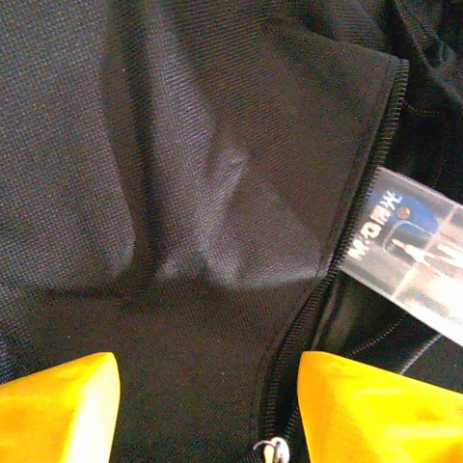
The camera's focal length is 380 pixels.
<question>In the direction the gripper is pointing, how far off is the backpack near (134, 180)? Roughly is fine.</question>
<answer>5 cm.</answer>
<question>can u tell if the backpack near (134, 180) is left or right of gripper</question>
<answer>Left.</answer>
